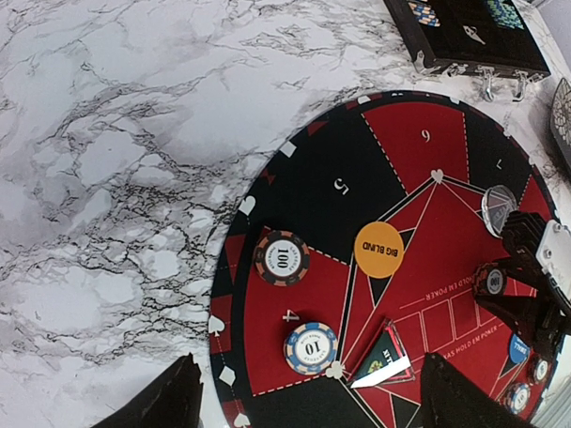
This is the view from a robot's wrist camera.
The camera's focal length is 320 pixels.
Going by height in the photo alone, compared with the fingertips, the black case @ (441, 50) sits higher.
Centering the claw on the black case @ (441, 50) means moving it 147 millimeters right and 122 millimeters up.
